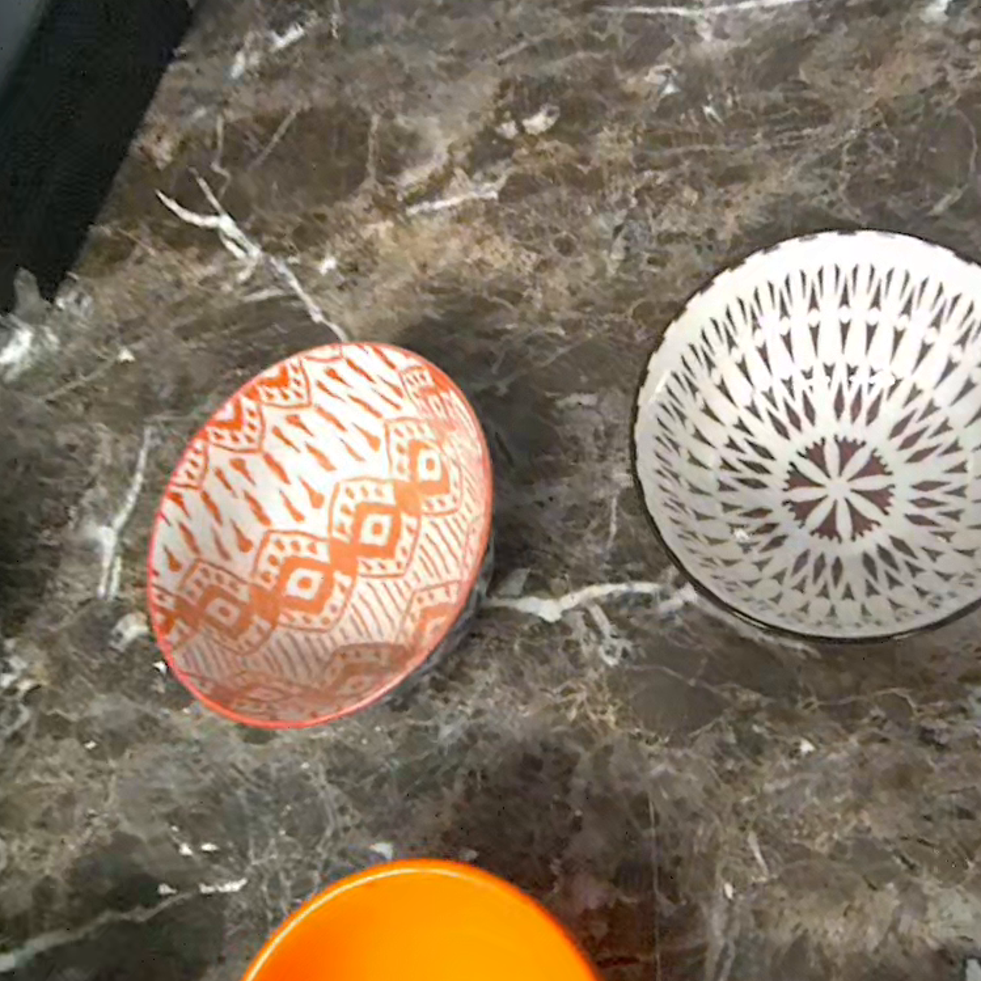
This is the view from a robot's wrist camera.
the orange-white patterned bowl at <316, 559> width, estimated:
11.7 cm
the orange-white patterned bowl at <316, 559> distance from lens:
31.7 cm
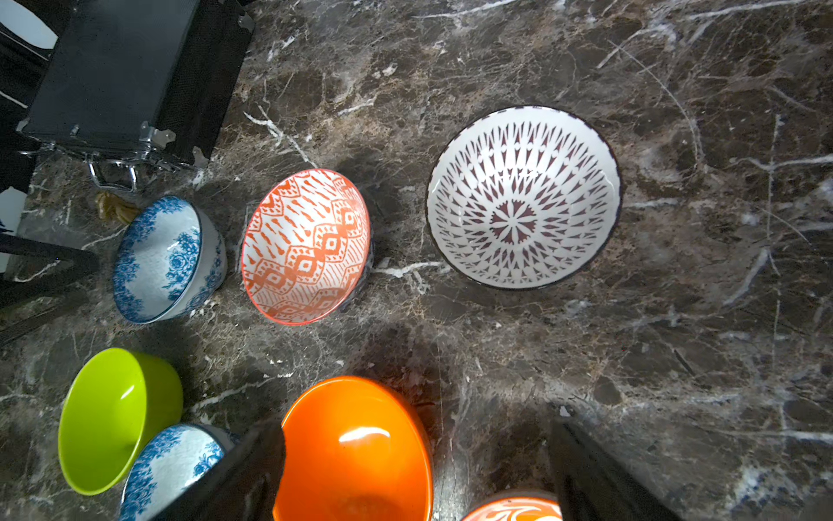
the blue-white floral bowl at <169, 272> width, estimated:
11.7 cm
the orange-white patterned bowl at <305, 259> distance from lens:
27.4 cm
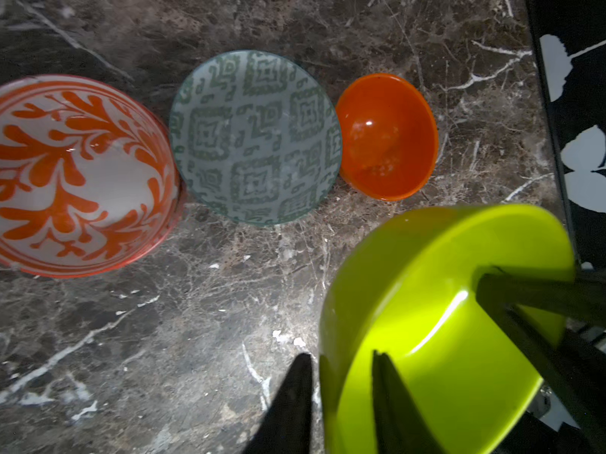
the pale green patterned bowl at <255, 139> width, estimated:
11.9 cm
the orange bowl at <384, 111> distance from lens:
27.0 cm
